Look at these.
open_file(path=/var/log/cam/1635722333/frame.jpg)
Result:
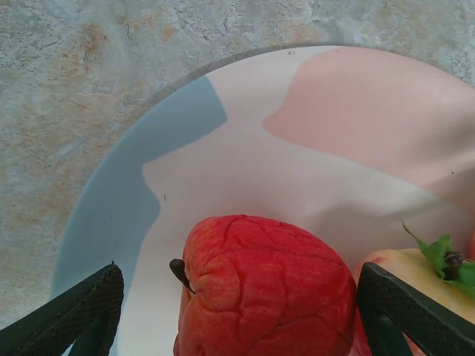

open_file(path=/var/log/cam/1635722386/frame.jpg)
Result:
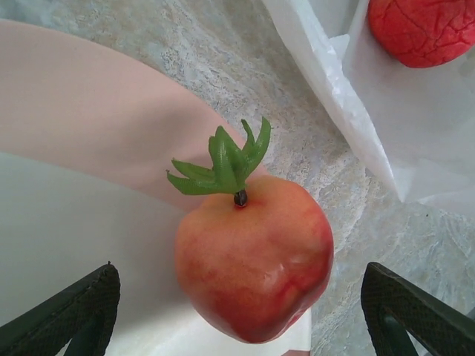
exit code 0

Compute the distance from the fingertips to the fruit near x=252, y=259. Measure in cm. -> 1.4 centimeters, roughly.
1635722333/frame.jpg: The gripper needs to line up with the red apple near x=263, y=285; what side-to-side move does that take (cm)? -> Maybe 0.6 centimeters to the right.
